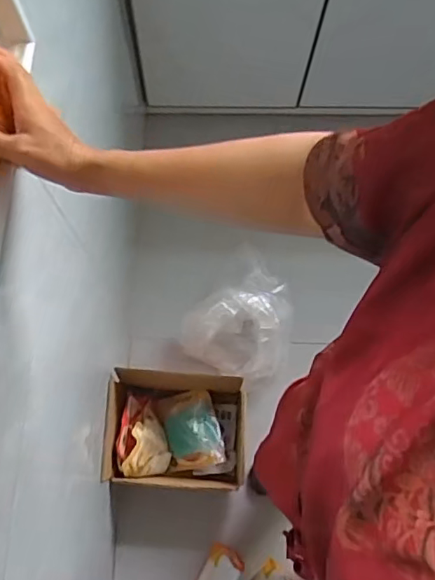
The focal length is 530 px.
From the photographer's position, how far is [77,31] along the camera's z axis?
1.26m

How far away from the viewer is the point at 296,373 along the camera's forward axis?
1.40m

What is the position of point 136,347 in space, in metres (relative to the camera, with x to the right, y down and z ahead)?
(-0.211, 0.146, 1.369)

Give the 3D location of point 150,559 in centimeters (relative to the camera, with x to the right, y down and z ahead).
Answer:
(-16.8, 66.3, 135.2)

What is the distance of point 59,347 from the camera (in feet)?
4.17

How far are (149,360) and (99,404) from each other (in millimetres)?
169

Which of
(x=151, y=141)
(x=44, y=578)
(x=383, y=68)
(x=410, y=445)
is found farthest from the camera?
(x=151, y=141)

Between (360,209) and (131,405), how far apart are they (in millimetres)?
1088

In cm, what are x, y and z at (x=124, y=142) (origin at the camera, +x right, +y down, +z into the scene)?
(-30.5, -48.2, 169.4)

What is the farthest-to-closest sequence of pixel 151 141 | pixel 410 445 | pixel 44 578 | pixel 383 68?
pixel 151 141
pixel 383 68
pixel 44 578
pixel 410 445

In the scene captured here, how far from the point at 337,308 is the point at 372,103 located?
26.21 inches

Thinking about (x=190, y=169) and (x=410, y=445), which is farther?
(x=190, y=169)

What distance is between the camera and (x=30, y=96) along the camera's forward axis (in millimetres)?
478

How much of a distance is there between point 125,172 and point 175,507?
3.697 feet

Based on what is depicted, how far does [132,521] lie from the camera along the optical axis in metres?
1.37

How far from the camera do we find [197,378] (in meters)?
1.20

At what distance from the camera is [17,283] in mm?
1206

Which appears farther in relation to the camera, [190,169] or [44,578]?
[44,578]

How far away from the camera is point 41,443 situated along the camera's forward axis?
1214 millimetres

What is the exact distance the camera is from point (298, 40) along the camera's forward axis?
1413 millimetres

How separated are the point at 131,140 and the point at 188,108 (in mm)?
214

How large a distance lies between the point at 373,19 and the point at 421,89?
313mm

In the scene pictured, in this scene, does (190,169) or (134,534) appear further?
(134,534)
